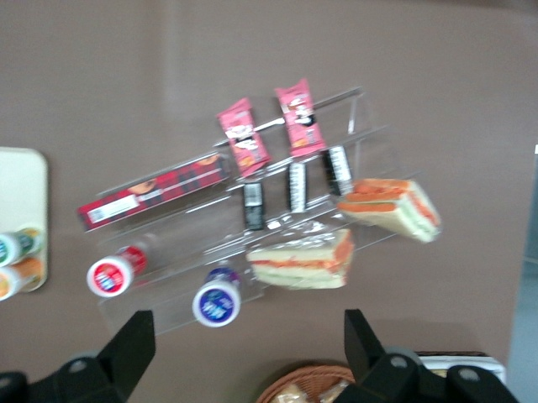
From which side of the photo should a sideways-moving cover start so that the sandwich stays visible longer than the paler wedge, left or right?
left
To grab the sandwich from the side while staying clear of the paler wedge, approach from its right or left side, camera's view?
right
